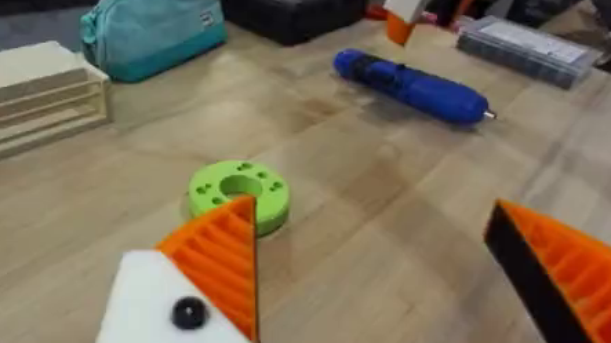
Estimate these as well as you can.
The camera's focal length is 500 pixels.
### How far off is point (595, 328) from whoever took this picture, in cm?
Point (595, 328) sits about 13.5 centimetres away.

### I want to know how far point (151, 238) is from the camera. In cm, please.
Maybe 39.1 centimetres.

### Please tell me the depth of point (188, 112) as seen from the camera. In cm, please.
Point (188, 112) sits about 56.7 centimetres away.

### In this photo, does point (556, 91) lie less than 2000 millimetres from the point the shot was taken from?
Yes.

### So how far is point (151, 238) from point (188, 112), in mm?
214 millimetres

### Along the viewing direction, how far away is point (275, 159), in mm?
516 millimetres, roughly.

